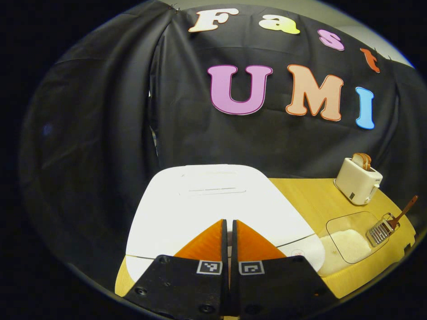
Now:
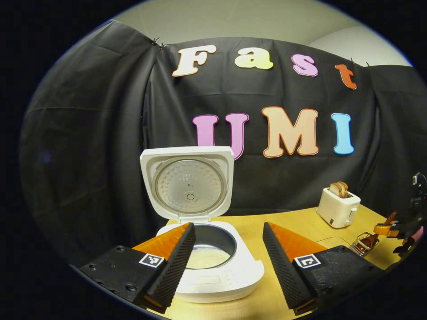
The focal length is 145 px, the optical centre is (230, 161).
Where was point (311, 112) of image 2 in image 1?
[337, 79]
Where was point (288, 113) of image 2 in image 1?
[315, 75]
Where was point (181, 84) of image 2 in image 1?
[198, 38]
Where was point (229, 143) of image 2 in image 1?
[248, 95]
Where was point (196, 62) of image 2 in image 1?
[216, 21]
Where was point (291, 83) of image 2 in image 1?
[318, 51]
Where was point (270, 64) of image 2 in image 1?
[296, 30]
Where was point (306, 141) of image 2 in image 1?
[330, 105]
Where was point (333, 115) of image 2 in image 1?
[358, 89]
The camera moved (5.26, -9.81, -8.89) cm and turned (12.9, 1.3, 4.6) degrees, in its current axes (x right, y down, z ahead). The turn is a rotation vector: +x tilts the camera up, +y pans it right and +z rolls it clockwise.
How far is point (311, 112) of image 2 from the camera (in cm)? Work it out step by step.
Same point in image 1: (337, 79)
Lens distortion: too large to triangulate
Estimated depth ≈ 68.0 cm
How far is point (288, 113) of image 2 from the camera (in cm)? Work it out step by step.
Same point in image 1: (315, 75)
Lens distortion: too large to triangulate
Estimated depth ≈ 70.1 cm
